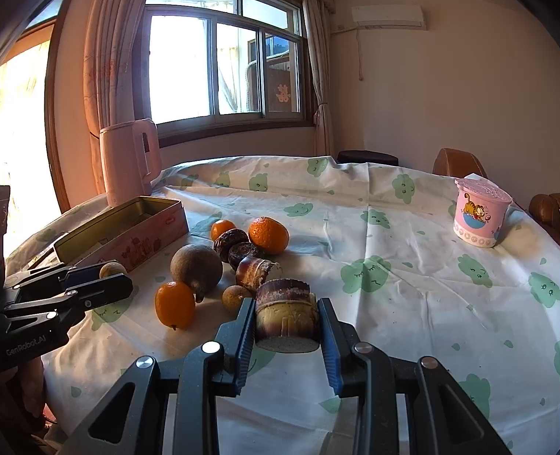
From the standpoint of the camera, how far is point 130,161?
1.527ft

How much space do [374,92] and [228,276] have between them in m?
2.589

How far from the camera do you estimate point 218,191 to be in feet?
1.516

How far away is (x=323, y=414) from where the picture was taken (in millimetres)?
96

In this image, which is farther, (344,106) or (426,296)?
(344,106)

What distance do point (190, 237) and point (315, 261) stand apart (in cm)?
17.9

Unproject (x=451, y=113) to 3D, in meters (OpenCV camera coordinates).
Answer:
(1.694, -1.195, 1.554)

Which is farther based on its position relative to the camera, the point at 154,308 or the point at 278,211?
the point at 278,211

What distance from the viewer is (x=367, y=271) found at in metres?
0.212

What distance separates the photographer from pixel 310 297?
105 mm

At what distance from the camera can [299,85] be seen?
2.045 meters

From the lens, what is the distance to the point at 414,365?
0.062 metres

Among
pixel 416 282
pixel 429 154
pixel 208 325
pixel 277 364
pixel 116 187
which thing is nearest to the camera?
pixel 277 364

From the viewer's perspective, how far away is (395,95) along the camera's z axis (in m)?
1.869

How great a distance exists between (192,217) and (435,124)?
95.55 inches

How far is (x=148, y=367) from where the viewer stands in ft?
0.193

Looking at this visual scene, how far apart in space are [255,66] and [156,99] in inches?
38.53

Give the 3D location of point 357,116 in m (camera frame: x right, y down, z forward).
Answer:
(0.868, -1.275, 2.248)

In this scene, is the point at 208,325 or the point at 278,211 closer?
the point at 208,325

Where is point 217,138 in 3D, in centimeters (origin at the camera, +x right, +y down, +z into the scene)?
(-44.1, -63.4, 148.1)

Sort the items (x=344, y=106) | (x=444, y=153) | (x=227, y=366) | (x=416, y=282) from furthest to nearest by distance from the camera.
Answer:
(x=344, y=106) → (x=444, y=153) → (x=416, y=282) → (x=227, y=366)

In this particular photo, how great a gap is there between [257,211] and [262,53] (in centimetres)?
192.3

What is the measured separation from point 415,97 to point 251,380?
8.526 ft
